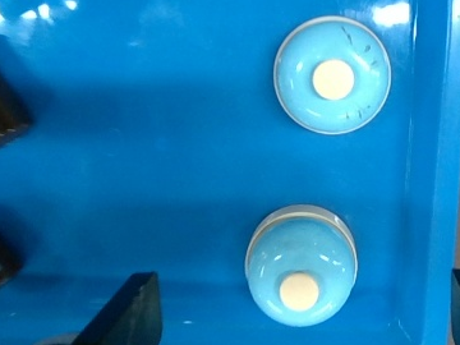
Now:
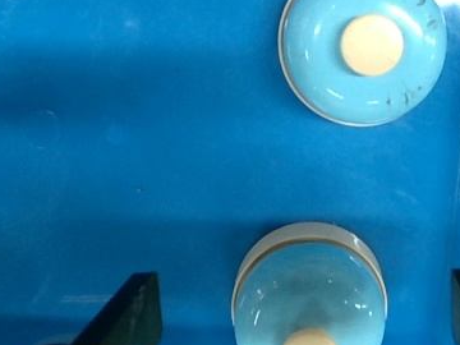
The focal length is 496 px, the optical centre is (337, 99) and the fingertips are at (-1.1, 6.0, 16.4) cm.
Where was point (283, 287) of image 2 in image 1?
[281, 249]
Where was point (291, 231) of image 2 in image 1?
[288, 210]
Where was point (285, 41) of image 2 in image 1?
[278, 77]
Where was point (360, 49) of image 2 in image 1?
[326, 82]
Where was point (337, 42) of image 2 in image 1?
[311, 78]
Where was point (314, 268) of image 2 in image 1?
[304, 235]
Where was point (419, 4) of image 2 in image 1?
[366, 50]
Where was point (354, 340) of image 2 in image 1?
[331, 284]
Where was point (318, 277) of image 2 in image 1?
[306, 241]
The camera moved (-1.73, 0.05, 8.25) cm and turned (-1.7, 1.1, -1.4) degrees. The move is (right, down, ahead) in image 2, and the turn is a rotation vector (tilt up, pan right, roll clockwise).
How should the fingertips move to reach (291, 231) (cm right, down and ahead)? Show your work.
In image 1: (288, 210)
Lens distortion: small
Corrected for the turn = (288, 210) rotated by (1.7, -1.1, 1.4) degrees = (276, 194)
Shift in y = 194 - 231 = -37 px
Pixels from centre = 194 - 99 = 95 px
Depth = (focal length * move down - pixels from centre * move ahead) / shift = (496 * 0.05 - 95 * 8.25) / (-37) = (24.8 - 783.75) / (-37) = -758.95 / (-37) = 20.5 cm
Right of the camera = (x - centre x) * depth / focal length = (291 - 337) * 20.5 / 496 = -1.9 cm
Down from the camera = (y - centre y) * depth / focal length = (231 - 99) * 20.5 / 496 = 5.5 cm
From the fingertips = (right, down, depth) - fingertips = (-1.9, 5.5, 20.5) - (-1.1, 6.0, 16.4) = (-0.8, -0.5, 4.1) cm
Between the fingers? no
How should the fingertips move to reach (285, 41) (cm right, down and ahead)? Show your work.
In image 1: (278, 77)
Lens distortion: small
Corrected for the turn = (278, 77) rotated by (1.7, -1.1, 1.4) degrees = (269, 61)
Shift in y = 61 - 41 = 20 px
Pixels from centre = 61 - 99 = -38 px
Depth = (focal length * move down - pixels from centre * move ahead) / shift = (496 * 0.05 - (-38) * 8.25) / 20 = (24.8 - (-313.5)) / 20 = 338.3 / 20 = 16.9 cm
Right of the camera = (x - centre x) * depth / focal length = (285 - 337) * 16.9 / 496 = -1.8 cm
Down from the camera = (y - centre y) * depth / focal length = (41 - 99) * 16.9 / 496 = -2.0 cm
From the fingertips = (right, down, depth) - fingertips = (-1.8, -2.0, 16.9) - (-1.1, 6.0, 16.4) = (-0.7, -8.0, 0.5) cm
Between the fingers? no
